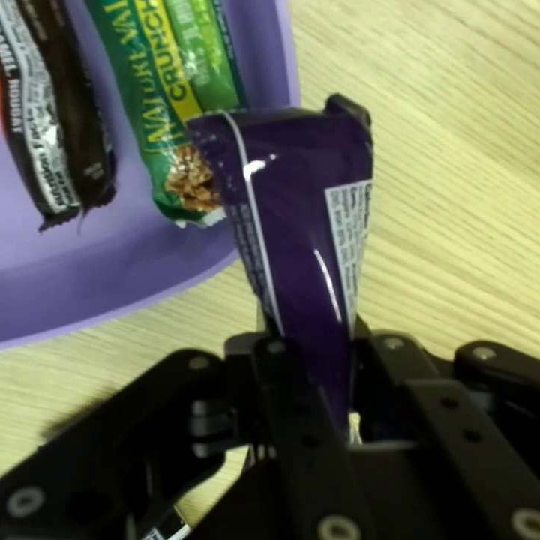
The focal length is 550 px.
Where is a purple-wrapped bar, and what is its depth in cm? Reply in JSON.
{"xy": [289, 156], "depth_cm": 12.2}
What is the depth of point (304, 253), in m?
0.13
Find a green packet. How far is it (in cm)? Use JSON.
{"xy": [169, 49], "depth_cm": 16.4}
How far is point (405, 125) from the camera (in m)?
0.22
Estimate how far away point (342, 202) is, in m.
0.13
